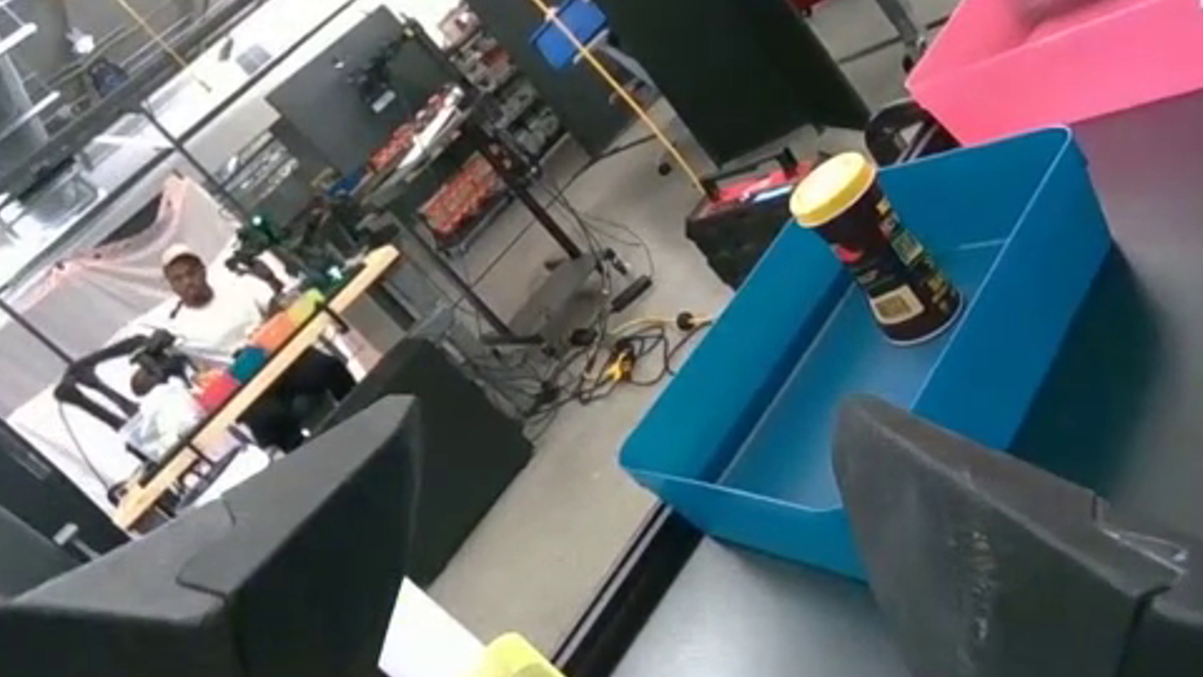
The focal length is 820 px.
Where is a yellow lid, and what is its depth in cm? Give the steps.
Pixel: (835, 181)
Edges: (795, 219), (865, 158)
Apparent span = √((865 − 795)² + (219 − 158)²) = 93 px
True span ≈ 5.0 cm
Depth = focal length × true span / apparent span = 820 × 5.0 / 93 = 44.1 cm
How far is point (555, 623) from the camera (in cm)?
207.2
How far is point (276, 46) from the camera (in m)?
4.50
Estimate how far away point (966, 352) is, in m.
0.36
